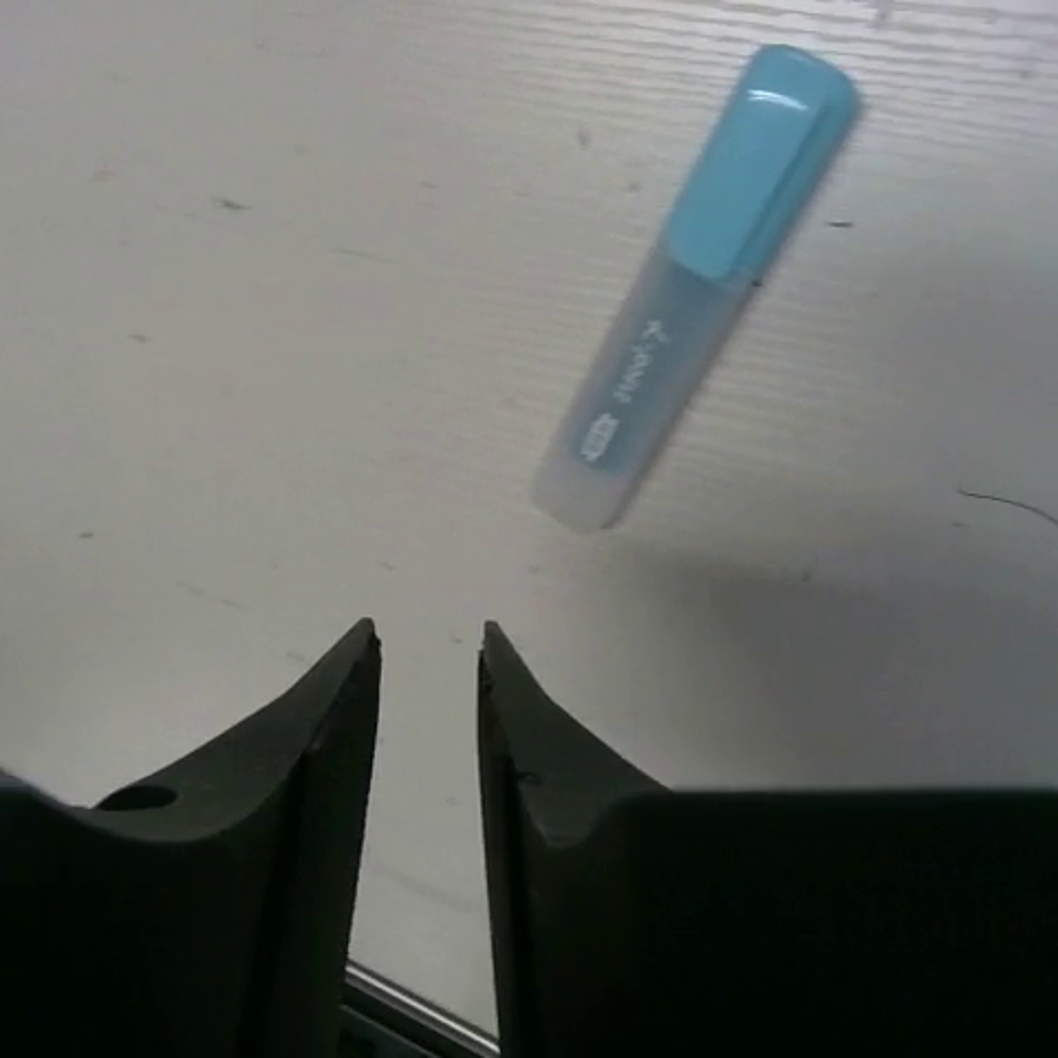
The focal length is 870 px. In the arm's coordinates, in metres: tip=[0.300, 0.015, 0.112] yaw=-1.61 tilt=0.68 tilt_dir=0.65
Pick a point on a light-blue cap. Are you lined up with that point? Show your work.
Light-blue cap: at (787, 115)
Where the gripper would land if it went straight down: (600, 491)
Gap right in the picture ≈ 0.036 m
Gap up in the picture ≈ 0.086 m
Picture right, in the arm's axes = (cos(yaw), sin(yaw)) = (cos(-1.61), sin(-1.61)) = (-0.039, -0.999)
Picture up, in the arm's axes = (-sin(yaw), cos(yaw)) = (0.999, -0.039)
Move = gap right × picture right + gap up × picture up = 0.036 × (-0.039, -0.999) + 0.086 × (0.999, -0.039) = (0.085, -0.039) m
New position = tip + move = (0.300, 0.015) + (0.085, -0.039) = (0.385, -0.024) m
Distance to move = √(0.085² + (-0.039)²) = 0.094 m
Lined up (within 0.02 m)? 0.094 ≥ 0.02, so no
